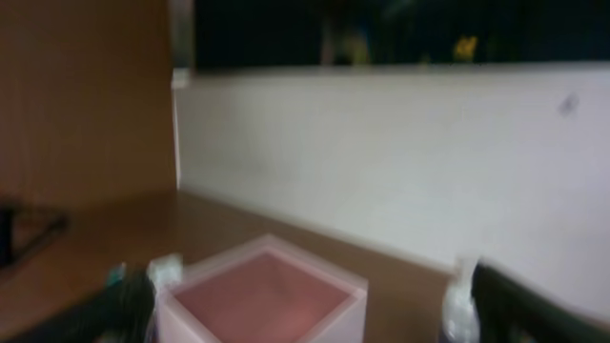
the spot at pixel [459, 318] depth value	31.6 cm
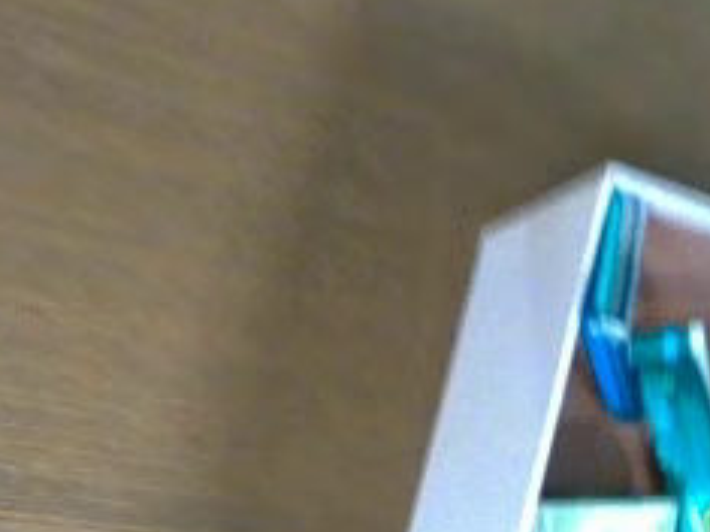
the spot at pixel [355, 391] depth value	33.2 cm
